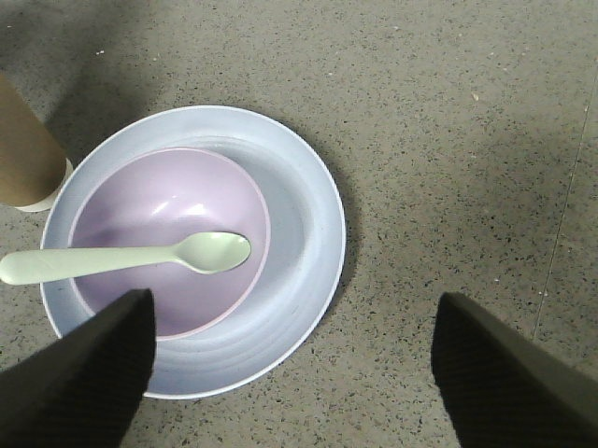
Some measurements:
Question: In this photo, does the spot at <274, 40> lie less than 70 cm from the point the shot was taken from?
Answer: yep

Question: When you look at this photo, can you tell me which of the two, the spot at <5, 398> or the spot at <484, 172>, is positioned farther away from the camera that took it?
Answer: spot at <484, 172>

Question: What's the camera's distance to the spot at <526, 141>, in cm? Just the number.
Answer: 38.4

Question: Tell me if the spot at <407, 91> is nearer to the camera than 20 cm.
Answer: nope

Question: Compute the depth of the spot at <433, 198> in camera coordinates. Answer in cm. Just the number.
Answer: 36.7

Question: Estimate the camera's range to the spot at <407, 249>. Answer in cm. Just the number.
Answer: 35.0

